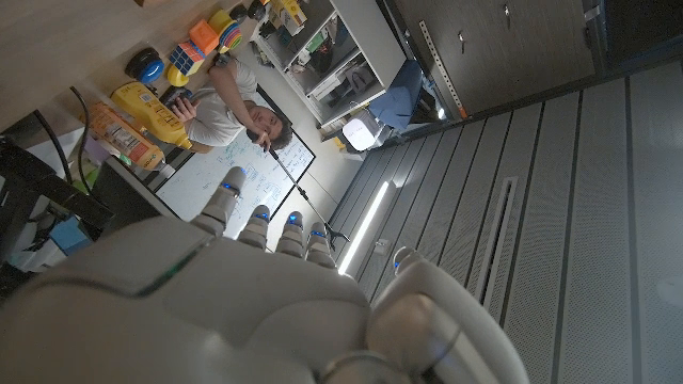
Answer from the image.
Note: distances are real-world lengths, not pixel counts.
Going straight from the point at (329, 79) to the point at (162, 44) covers 168 cm.
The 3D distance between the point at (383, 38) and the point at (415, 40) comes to 26 cm.
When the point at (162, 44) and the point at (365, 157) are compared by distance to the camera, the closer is the point at (162, 44).
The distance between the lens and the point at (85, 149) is 61 cm.
